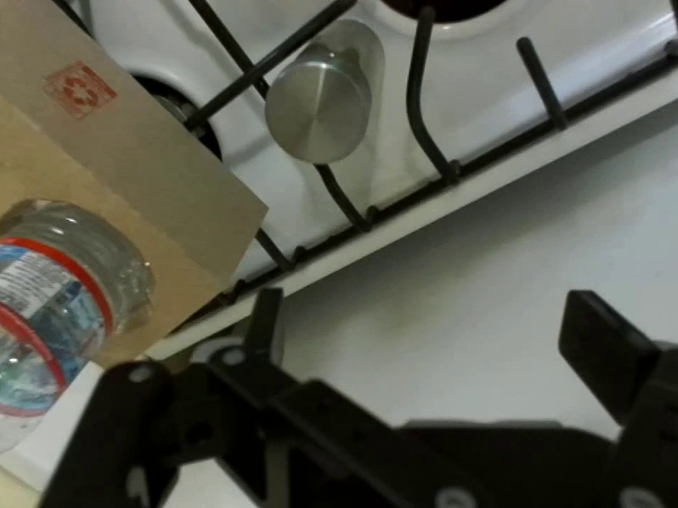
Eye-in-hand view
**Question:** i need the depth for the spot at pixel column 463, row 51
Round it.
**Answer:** 28 centimeters

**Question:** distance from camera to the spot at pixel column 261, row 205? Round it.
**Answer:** 29 centimeters

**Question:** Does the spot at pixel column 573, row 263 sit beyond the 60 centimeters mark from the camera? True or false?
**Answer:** false

